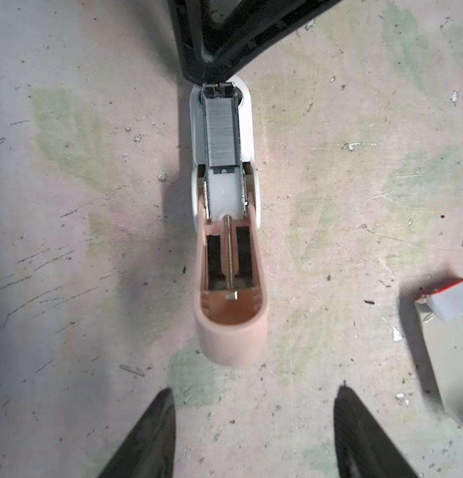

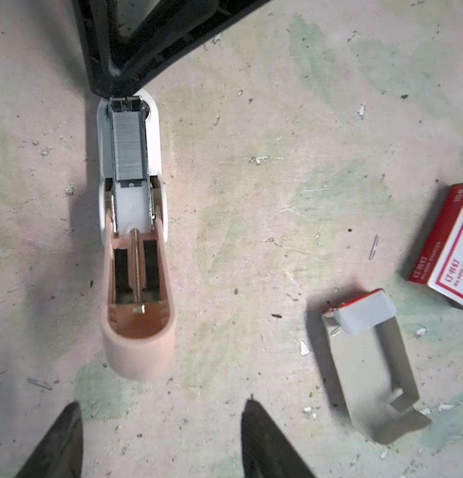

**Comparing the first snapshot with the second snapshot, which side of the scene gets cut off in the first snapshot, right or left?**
right

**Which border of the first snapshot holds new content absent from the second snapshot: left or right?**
left

